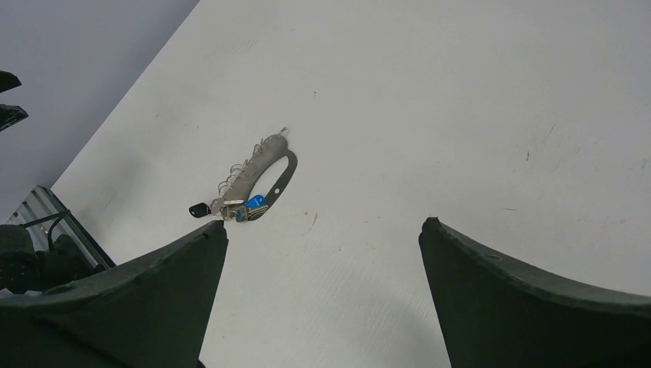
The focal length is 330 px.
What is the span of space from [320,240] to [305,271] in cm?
4.4

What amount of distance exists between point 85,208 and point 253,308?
17.83 inches

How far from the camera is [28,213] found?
2.312 ft

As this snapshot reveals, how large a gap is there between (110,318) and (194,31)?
838 mm

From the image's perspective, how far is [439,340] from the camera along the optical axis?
33.4cm

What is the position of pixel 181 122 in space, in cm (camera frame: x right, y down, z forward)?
(-28.0, -12.6, 64.0)

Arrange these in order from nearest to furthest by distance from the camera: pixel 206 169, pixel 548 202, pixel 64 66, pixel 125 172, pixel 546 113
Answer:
pixel 548 202 < pixel 546 113 < pixel 206 169 < pixel 125 172 < pixel 64 66

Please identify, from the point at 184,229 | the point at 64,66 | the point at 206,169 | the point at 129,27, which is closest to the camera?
the point at 184,229

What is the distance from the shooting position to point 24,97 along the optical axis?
2.178ft

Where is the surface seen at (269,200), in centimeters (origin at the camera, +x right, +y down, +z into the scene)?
(-8.3, 2.0, 48.4)

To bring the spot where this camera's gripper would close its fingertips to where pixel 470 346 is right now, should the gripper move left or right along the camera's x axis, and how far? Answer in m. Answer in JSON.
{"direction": "right", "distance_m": 0.045}

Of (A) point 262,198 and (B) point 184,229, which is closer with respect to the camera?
(A) point 262,198

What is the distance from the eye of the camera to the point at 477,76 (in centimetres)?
44.2

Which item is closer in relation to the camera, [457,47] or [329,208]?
[329,208]

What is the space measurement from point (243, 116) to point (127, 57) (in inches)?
16.36

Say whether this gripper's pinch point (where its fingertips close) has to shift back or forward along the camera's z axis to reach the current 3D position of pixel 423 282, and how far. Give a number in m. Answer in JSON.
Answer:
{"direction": "forward", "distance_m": 0.213}

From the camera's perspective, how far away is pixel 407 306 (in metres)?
0.358

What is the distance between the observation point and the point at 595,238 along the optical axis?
12.59 inches

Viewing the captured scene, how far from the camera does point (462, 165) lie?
39.9 centimetres

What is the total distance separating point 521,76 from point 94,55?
83.2 cm

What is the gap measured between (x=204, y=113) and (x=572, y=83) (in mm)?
572

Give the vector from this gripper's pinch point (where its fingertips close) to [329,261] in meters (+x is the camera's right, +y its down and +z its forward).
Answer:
(0.006, 0.074, 0.262)

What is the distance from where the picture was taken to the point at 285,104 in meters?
0.553

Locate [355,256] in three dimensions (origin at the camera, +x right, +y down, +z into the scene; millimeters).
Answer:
(36, 84, 402)

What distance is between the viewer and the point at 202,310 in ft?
0.392

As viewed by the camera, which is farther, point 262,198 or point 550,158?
point 262,198

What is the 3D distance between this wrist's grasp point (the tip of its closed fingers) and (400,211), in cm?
27.2
